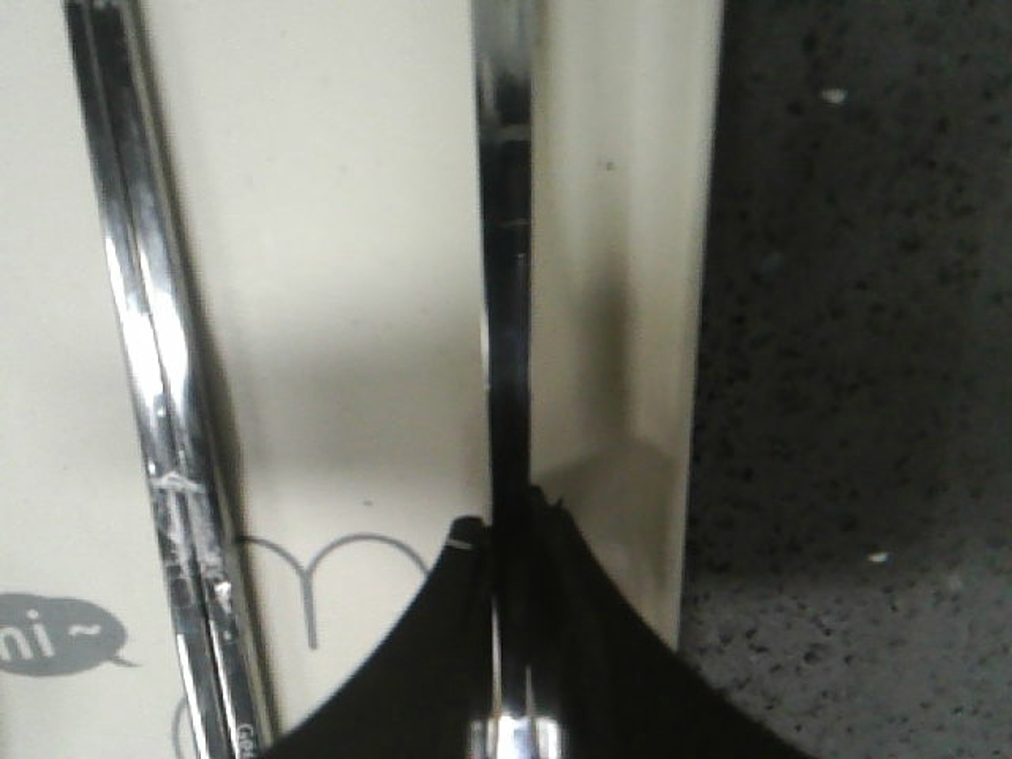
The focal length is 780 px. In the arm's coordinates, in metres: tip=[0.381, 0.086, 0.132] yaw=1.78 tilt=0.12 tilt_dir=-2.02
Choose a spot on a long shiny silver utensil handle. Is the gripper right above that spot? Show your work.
Long shiny silver utensil handle: pixel (215, 649)
Going straight down, the gripper lands at: (528, 522)
Offset right in the image ≈ -0.056 m
Offset up in the image ≈ -0.023 m
Image right, in the arm's axes = (cos(yaw), sin(yaw)) = (cos(1.78), sin(1.78)) = (-0.208, 0.978)
Image up, in the arm's axes = (-sin(yaw), cos(yaw)) = (-0.978, -0.208)
Move = offset right · image right + offset up · image up = -0.056 · (-0.208, 0.978) + (-0.023) · (-0.978, -0.208) = (0.034, -0.050) m
Goal = tip + move = (0.381, 0.086) + (0.034, -0.050) = (0.415, 0.036) m
Distance to move = √(0.034² + (-0.050)²) = 0.060 m
Lined up (within 0.02 m)? 0.060 ≥ 0.02, so no
